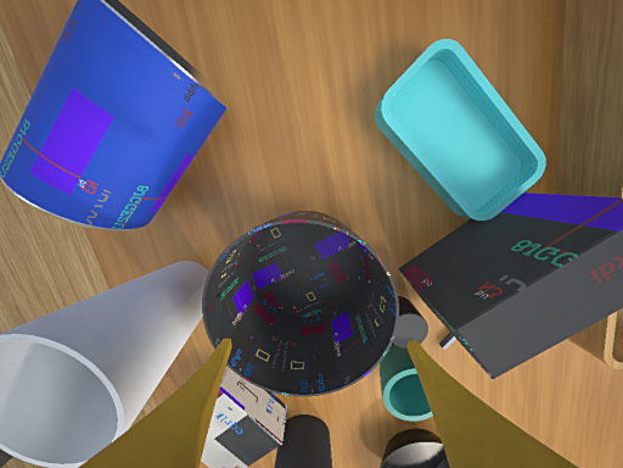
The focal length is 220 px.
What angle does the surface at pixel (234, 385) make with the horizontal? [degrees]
~90°
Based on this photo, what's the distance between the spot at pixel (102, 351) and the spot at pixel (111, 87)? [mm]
~117 mm
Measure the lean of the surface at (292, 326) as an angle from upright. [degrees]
~5°
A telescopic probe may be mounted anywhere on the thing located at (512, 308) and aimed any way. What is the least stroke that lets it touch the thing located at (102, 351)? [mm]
~154 mm
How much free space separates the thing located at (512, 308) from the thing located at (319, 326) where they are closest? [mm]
~26 mm
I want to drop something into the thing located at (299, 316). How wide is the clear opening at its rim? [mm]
~104 mm
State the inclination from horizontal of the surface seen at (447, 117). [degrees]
~0°
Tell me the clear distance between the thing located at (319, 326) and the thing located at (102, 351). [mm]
~23 mm
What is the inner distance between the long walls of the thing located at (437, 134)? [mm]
~52 mm
